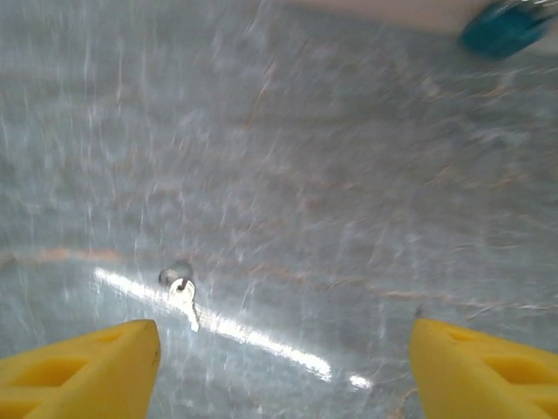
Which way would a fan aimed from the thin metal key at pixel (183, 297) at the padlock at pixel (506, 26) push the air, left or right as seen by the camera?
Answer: right
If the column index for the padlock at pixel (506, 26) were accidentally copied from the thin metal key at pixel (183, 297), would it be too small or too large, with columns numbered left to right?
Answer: too small
